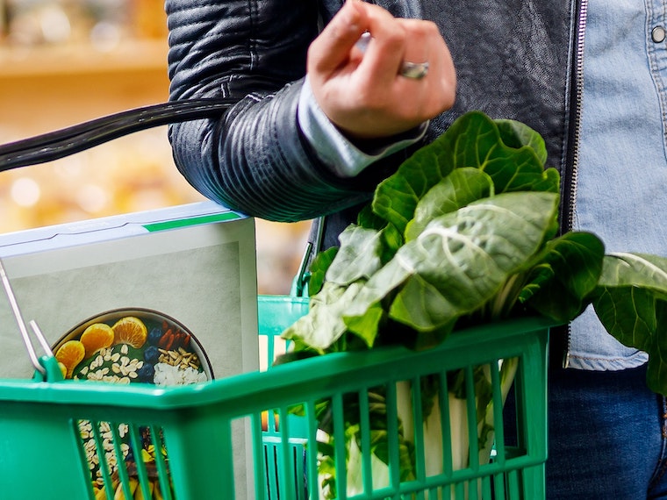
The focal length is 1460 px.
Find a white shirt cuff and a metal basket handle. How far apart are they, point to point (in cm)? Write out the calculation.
White shirt cuff: pixel (337, 140), depth ~ 91.5 cm
Metal basket handle: pixel (35, 157), depth ~ 94.7 cm
Offset in the image plane ~ 19.4 cm
Depth offset = 94.7 - 91.5 = 3.2 cm
Total distance = sqrt(offset in the image plane**2 + depth offset**2) = sqrt(19.4**2 + 3.2**2) = 19.7 cm
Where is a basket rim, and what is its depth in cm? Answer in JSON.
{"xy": [213, 390], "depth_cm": 82.6}
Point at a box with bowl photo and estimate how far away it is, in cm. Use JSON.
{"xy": [105, 302], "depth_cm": 103.3}
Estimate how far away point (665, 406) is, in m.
1.20
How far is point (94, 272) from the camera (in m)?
1.03
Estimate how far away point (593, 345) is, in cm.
115.3
